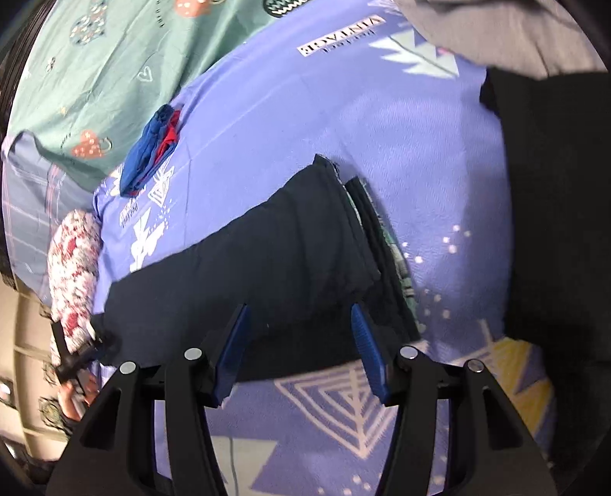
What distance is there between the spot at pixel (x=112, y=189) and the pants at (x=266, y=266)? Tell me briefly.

roughly 79.8 cm

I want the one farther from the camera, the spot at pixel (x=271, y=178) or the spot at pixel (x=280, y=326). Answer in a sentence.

The spot at pixel (x=271, y=178) is deeper.

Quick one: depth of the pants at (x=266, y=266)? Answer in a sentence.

Its depth is about 19.1 cm.

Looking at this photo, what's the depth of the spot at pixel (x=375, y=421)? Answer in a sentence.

It's roughly 10.8 cm from the lens.

